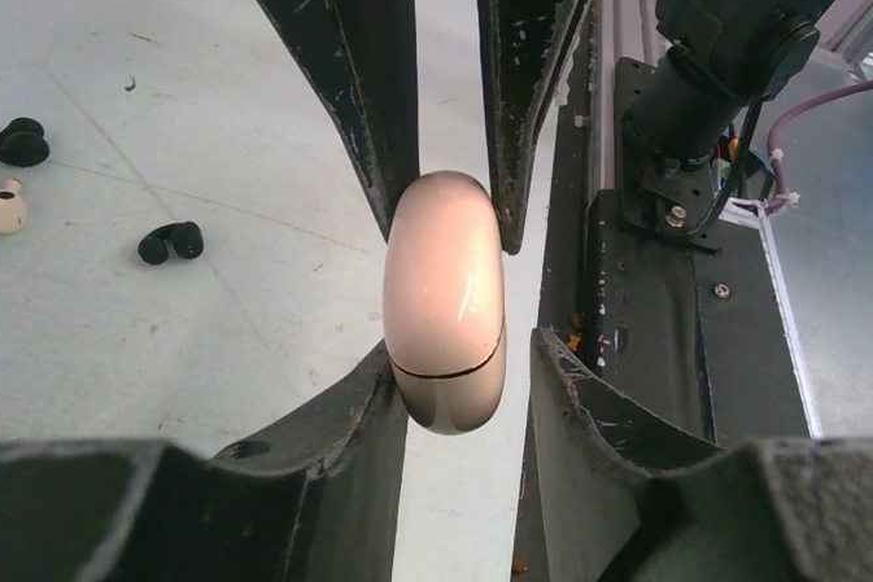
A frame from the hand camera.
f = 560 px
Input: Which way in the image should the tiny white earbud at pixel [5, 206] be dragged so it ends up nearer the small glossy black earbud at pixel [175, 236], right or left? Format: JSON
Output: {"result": "right"}
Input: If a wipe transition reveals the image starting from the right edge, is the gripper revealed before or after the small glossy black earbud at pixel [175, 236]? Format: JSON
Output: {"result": "before"}
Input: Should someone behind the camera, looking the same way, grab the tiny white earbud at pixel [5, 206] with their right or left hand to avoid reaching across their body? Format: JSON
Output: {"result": "left"}
